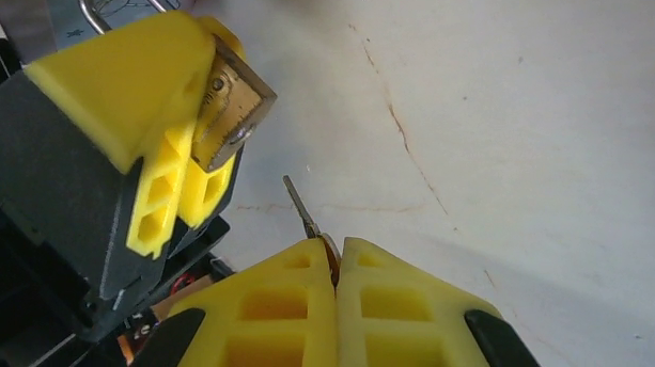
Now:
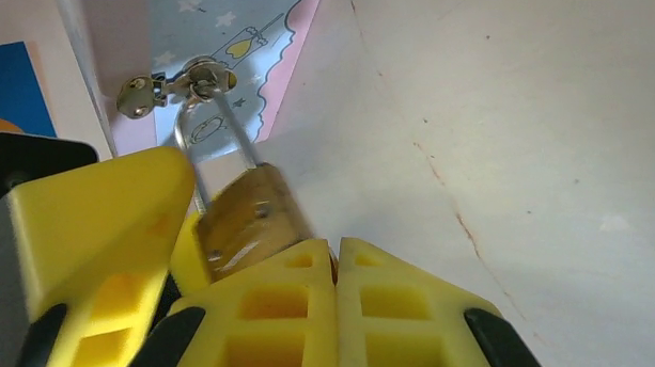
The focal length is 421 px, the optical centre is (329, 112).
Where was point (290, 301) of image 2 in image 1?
on the gripper
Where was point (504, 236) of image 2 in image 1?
[435, 126]
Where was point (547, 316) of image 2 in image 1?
[468, 208]
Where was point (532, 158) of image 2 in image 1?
[474, 35]
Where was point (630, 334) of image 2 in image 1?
[546, 222]
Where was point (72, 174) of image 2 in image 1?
moved
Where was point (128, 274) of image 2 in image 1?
moved
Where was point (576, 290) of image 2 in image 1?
[500, 181]
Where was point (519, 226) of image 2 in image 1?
[452, 115]
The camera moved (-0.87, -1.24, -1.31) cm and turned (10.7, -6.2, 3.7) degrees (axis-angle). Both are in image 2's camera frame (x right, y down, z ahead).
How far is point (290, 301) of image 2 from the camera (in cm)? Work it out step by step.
Match in image 1: it moves with the camera, so can't triangulate
Estimated depth ~ 7.3 cm
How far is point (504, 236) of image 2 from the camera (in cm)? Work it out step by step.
Match in image 1: (435, 126)
Lens distortion: small
Corrected for the turn = (435, 126) rotated by (-10.7, 6.2, -3.7) degrees = (492, 199)
Disparity in y = 199 - 236 = -37 px
Pixels from centre = 199 - 112 = 87 px
Depth = (focal length * move down - pixels from centre * move ahead) / disparity = (421 * (-1.24) - 87 * (-1.31)) / (-37) = (-522.04 - (-113.97)) / (-37) = -408.07 / (-37) = 11.0 cm
